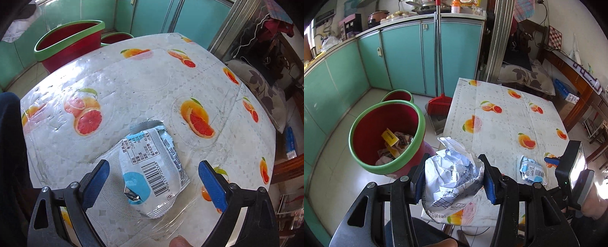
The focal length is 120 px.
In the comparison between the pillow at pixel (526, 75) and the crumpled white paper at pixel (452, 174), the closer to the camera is the crumpled white paper.
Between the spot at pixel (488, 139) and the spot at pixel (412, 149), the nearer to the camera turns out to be the spot at pixel (412, 149).
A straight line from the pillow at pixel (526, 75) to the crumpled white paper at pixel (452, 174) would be 833 mm long.
